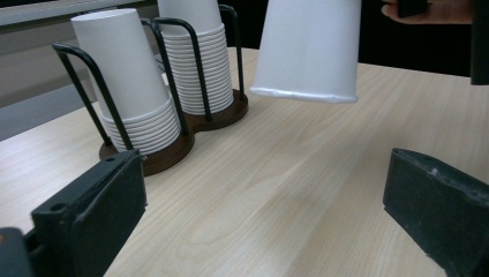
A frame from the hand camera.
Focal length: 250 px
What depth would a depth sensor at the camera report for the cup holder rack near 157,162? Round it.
10 inches
